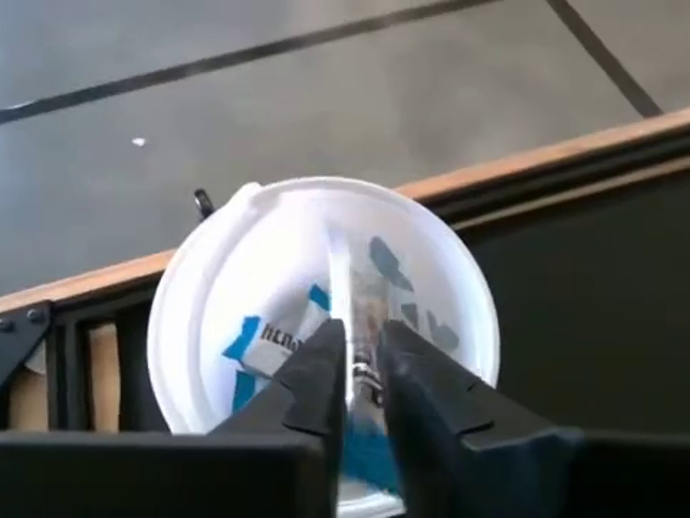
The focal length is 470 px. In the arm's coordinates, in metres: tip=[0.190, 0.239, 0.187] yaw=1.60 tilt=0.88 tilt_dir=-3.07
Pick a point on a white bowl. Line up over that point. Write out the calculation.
White bowl: pixel (206, 310)
Going straight down, the gripper lands at: (360, 460)
Gap right in the image ≈ -0.077 m
Gap up in the image ≈ 0.062 m
Image right, in the arm's axes = (cos(yaw), sin(yaw)) = (cos(1.60), sin(1.60)) = (-0.029, 1.000)
Image up, in the arm's axes = (-sin(yaw), cos(yaw)) = (-1.000, -0.029)
Move = gap right · image right + gap up · image up = -0.077 · (-0.029, 1.000) + 0.062 · (-1.000, -0.029) = (-0.060, -0.079) m
New position = tip + move = (0.190, 0.239) + (-0.060, -0.079) = (0.130, 0.160) m
Distance to move = √((-0.060)² + (-0.079)²) = 0.099 m
Lined up before the move (within 0.02 m)? 0.099 ≥ 0.02, so no
